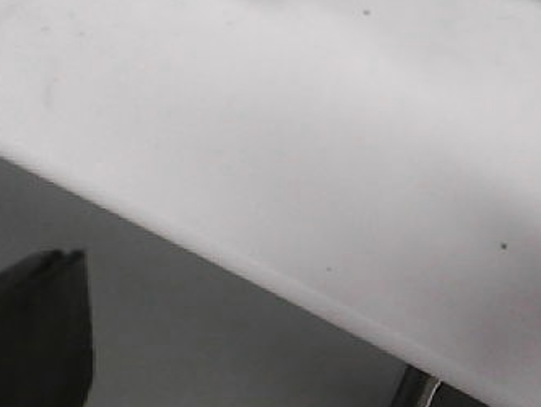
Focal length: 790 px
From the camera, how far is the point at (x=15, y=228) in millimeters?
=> ~1113 mm
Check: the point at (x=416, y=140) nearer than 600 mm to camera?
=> yes
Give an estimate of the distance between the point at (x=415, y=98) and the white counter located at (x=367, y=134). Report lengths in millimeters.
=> ~18 mm
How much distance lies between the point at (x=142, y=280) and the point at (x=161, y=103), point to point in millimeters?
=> ~859 mm
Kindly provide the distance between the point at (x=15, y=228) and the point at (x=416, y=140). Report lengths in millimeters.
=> ~956 mm
